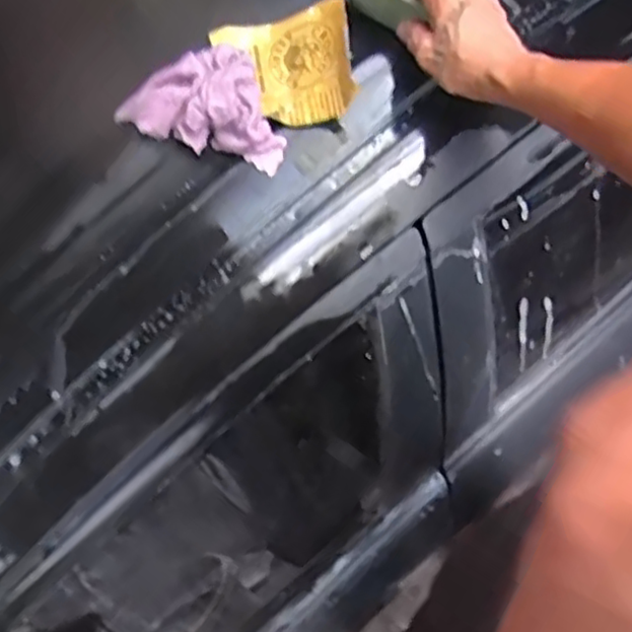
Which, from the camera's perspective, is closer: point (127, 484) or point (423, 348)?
point (127, 484)

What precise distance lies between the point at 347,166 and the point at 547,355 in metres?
0.47

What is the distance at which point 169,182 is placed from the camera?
0.62m

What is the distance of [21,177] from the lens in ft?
2.10

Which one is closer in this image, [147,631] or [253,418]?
[253,418]

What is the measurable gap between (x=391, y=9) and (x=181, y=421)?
41.1 centimetres

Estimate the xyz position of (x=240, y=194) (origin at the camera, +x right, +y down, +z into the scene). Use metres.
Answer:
(-0.066, -0.108, 0.621)

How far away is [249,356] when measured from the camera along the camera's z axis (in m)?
0.63

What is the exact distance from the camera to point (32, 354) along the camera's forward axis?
605mm

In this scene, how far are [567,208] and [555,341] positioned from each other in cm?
27.4

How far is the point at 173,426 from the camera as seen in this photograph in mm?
620

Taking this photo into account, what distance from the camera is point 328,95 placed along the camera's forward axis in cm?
62.5

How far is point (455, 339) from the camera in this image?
0.76 m

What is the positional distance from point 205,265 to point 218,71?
0.548ft

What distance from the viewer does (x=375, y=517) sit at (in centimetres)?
89.7

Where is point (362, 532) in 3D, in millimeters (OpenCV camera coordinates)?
(59, 275, 896)

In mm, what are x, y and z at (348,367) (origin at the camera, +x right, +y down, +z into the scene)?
(32, 51, 699)

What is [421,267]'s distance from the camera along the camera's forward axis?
25.95 inches

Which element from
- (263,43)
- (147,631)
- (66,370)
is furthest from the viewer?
(147,631)

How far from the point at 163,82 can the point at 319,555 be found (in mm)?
581

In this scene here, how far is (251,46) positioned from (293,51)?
0.04 meters

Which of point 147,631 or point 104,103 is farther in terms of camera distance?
point 147,631

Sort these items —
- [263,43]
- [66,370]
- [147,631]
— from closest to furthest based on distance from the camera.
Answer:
[66,370], [263,43], [147,631]
